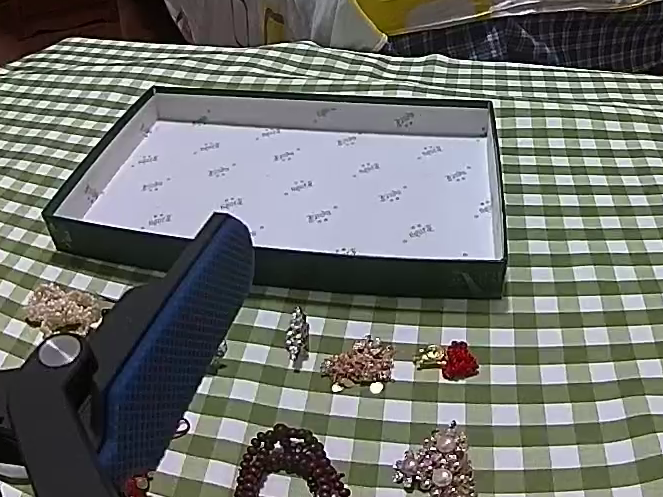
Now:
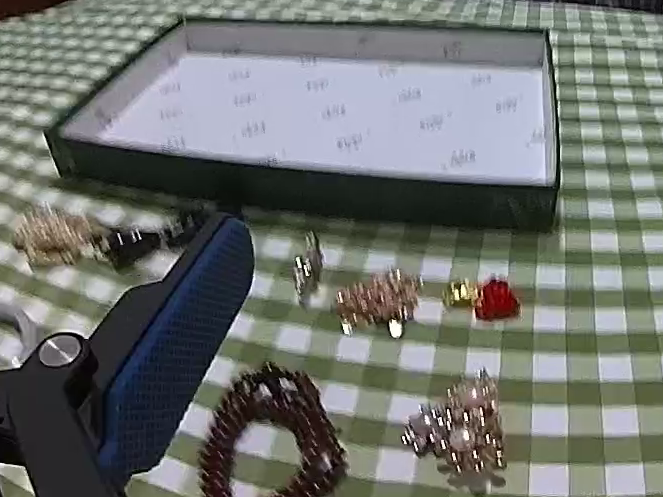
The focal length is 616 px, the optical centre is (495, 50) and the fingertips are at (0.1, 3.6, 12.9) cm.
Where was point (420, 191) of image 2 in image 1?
[386, 268]
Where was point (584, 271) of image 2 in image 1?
[530, 331]
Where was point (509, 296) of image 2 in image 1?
[469, 357]
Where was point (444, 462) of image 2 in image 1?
[428, 495]
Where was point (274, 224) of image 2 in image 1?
[262, 297]
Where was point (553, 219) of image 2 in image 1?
[502, 286]
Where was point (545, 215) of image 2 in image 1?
[495, 284]
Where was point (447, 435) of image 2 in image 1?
[429, 474]
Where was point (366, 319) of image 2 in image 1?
[352, 381]
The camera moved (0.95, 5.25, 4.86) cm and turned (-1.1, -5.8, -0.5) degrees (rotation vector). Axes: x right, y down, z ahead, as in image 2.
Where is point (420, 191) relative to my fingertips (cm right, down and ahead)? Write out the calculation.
Match in image 1: (386, 268)
Lens distortion: too large to triangulate
Estimated depth: about 31.4 cm
Right of the camera: about -3.9 cm
Down from the camera: about 7.4 cm
From the fingertips = (right, down, depth) - fingertips = (-3.9, 7.4, 31.4) - (0.1, 3.6, 12.9) = (-4.0, 3.8, 18.5) cm
If I closed now, would that point be between the fingertips? no
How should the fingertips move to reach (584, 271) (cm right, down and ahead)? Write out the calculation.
Match in image 1: (530, 331)
Lens distortion: too large to triangulate
Estimated depth: about 29.7 cm
Right of the camera: about 4.5 cm
Down from the camera: about 11.3 cm
From the fingertips = (right, down, depth) - fingertips = (4.5, 11.3, 29.7) - (0.1, 3.6, 12.9) = (4.4, 7.7, 16.8) cm
If I closed now, would that point be between the fingertips? no
